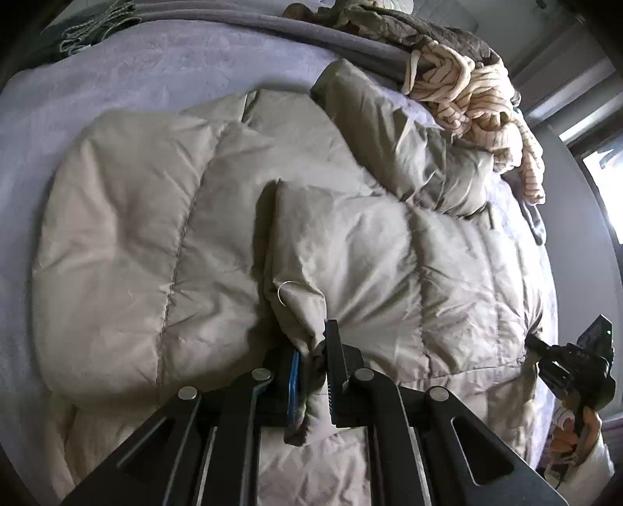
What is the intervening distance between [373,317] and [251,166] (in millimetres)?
103

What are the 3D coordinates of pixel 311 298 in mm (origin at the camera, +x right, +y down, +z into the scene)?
(-1, 14, 102)

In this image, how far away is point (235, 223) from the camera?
11.1cm

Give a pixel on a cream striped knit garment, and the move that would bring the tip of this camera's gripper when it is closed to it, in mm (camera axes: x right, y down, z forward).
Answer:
[479, 97], offset (343, -381, 185)

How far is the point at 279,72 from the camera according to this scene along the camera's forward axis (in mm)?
222

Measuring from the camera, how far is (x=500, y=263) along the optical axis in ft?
0.626

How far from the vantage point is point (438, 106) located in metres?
0.382

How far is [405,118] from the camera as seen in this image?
0.166m

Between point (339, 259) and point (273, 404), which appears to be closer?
point (273, 404)

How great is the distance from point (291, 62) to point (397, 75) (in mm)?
253

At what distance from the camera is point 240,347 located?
0.095 m

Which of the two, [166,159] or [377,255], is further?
[377,255]

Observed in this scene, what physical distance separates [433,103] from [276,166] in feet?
1.610

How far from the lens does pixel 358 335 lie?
113 mm

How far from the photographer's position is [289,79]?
22.3cm

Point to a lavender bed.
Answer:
(117, 78)

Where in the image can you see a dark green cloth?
(88, 31)

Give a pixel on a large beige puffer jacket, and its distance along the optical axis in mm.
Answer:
(351, 241), 130 mm

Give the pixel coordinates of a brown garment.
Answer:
[389,27]

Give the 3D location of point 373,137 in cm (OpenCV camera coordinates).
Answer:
(4.7, -10.0, 16.6)

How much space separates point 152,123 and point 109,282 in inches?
3.47

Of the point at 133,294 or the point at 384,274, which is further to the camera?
the point at 384,274
